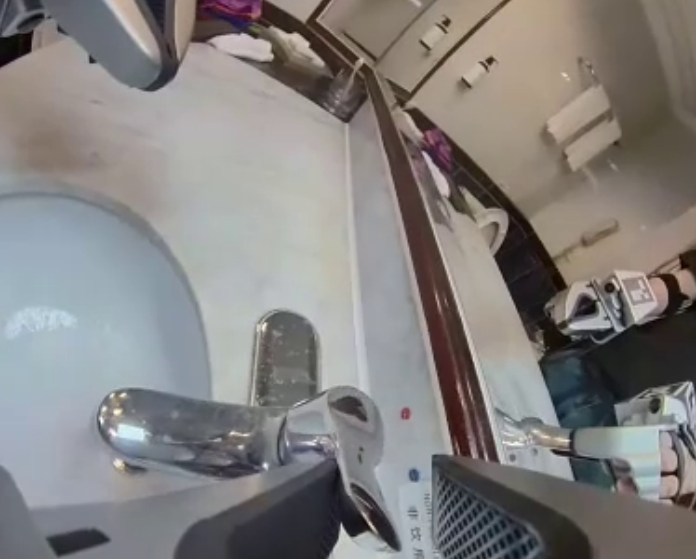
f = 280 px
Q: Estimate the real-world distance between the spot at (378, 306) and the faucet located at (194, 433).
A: About 9.1 in
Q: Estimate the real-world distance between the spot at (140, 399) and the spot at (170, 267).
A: About 7.1 in
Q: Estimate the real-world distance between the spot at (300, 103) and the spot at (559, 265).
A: About 62.1 in
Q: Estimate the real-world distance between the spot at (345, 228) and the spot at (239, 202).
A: About 6.4 in
